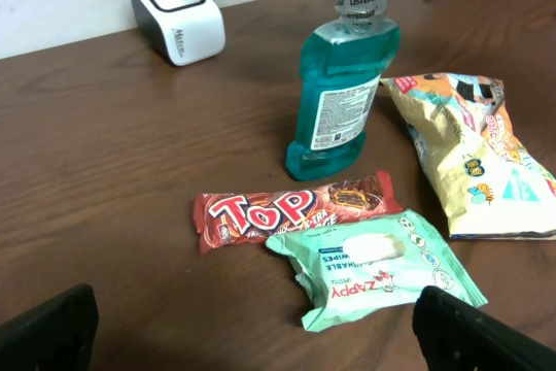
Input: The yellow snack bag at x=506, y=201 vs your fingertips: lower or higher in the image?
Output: Higher
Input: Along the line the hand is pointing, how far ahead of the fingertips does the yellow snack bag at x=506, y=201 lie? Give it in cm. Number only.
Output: 14.3
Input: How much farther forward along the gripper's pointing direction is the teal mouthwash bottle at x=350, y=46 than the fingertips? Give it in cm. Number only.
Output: 18.2
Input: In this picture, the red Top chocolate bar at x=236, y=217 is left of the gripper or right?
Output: left
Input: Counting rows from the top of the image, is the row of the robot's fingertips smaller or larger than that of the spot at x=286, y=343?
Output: Smaller
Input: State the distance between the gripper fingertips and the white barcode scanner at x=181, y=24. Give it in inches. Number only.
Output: 15.9
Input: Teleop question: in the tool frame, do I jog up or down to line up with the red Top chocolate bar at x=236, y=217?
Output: down
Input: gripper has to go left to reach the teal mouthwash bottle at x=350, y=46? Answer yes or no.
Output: No
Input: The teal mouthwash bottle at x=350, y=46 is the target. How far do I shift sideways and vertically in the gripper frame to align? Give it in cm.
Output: 6.9 right; 5.7 up
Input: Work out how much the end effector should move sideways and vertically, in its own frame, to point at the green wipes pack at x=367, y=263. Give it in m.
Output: 0.075 right; 0.068 down
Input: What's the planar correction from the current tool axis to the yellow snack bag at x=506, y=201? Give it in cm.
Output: 18.6 right; 4.5 down
